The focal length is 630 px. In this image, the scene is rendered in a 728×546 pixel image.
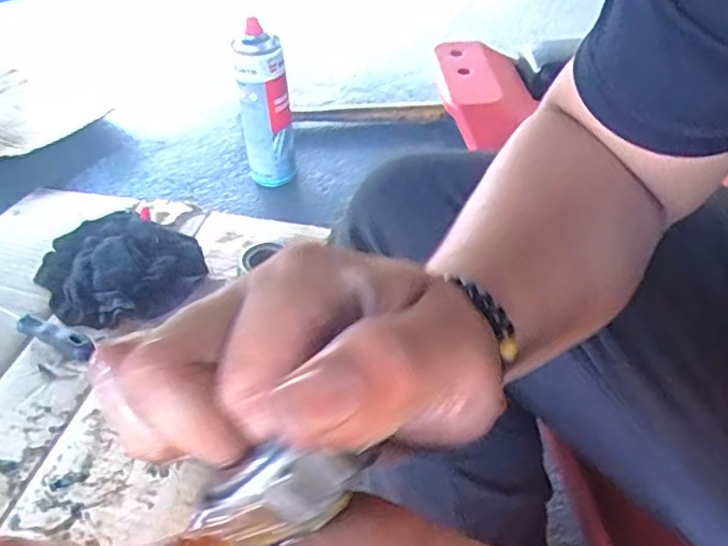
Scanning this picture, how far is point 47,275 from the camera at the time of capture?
725mm

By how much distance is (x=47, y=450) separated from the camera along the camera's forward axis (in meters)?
0.574

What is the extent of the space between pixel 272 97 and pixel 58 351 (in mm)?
384

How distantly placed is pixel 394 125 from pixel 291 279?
80.3 cm

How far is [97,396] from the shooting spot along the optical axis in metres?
0.605

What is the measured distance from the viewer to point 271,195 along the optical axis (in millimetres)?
858

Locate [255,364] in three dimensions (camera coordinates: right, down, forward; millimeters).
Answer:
(-26, 22, 149)

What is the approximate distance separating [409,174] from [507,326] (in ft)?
0.986

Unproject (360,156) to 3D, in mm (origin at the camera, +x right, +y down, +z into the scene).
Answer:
(-5, -167, 904)

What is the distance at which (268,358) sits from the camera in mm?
150

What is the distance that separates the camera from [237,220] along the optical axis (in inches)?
31.67

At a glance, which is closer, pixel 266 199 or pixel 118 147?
pixel 266 199

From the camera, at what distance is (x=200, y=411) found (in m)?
0.152

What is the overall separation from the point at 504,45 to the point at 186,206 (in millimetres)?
695

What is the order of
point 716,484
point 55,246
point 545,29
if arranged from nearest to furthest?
point 716,484 < point 55,246 < point 545,29

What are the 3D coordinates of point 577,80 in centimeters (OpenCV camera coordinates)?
(11.7, -10.6, 35.2)

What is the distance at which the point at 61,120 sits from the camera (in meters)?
1.306

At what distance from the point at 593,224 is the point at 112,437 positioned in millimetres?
473

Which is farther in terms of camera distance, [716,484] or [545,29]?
[545,29]

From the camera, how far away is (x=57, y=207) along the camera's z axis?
32.84 inches

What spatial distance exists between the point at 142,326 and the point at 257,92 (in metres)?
0.310

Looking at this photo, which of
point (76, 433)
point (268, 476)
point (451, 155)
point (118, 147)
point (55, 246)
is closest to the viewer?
point (268, 476)

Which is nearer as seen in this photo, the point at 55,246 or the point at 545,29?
the point at 55,246
